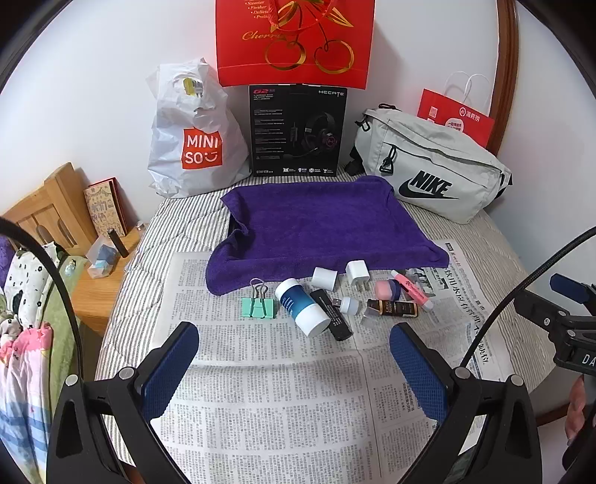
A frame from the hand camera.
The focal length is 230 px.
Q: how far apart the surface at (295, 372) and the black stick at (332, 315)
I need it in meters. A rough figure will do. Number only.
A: 0.09
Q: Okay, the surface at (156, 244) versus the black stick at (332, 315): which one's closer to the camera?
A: black stick at (332, 315)
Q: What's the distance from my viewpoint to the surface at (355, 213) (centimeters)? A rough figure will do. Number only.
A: 44
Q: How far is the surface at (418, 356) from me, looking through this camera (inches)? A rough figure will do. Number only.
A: 3
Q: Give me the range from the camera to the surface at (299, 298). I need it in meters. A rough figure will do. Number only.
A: 0.27
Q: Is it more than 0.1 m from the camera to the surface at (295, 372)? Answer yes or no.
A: Yes.
